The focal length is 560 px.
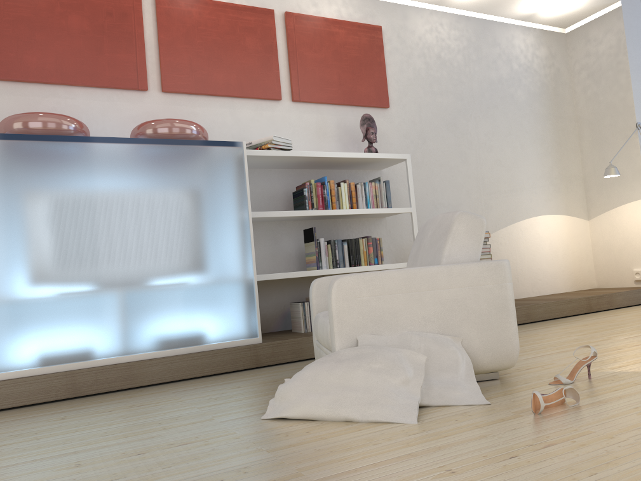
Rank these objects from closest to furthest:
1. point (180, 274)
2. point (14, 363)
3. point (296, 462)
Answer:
point (296, 462), point (14, 363), point (180, 274)

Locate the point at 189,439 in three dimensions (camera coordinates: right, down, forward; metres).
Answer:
(-0.50, 0.76, 2.16)

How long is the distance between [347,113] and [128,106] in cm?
192

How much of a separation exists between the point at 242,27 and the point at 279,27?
0.37 m

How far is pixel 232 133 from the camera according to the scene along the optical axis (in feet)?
15.1

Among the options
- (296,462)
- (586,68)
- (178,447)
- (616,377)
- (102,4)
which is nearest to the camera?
(296,462)

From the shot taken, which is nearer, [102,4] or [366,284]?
[366,284]

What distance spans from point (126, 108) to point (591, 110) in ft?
16.6

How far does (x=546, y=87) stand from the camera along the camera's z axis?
6413mm

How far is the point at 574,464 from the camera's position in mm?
1540

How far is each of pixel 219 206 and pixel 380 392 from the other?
1989 millimetres

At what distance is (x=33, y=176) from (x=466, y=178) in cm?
400

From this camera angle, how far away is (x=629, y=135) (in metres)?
6.03

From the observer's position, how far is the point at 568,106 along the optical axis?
6.55m

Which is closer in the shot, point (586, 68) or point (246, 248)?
point (246, 248)

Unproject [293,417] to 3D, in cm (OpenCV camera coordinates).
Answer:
(-11, 72, 230)

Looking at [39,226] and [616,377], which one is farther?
[39,226]

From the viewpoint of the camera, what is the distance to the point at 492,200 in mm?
5863

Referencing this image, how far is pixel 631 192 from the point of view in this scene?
6041mm

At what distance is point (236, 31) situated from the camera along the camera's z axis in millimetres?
4675

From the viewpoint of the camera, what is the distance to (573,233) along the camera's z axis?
251 inches

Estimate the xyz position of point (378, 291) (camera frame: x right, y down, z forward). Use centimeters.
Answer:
(26, 23, 257)

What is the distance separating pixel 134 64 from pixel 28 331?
2145 millimetres
